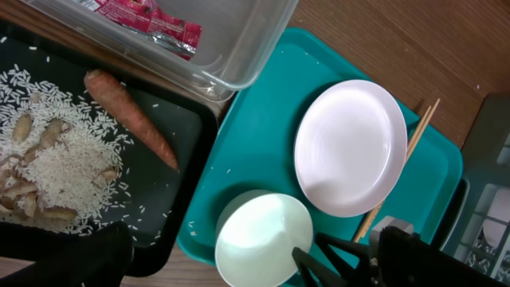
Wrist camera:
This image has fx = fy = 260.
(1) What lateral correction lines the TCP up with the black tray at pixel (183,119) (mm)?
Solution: Left: 80 millimeters
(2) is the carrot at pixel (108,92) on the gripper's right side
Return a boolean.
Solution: False
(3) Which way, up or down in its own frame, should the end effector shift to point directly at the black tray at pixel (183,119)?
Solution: Down
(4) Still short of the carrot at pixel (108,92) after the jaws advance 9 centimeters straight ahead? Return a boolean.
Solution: True
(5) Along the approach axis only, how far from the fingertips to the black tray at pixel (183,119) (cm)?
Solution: Approx. 19.9 centimeters
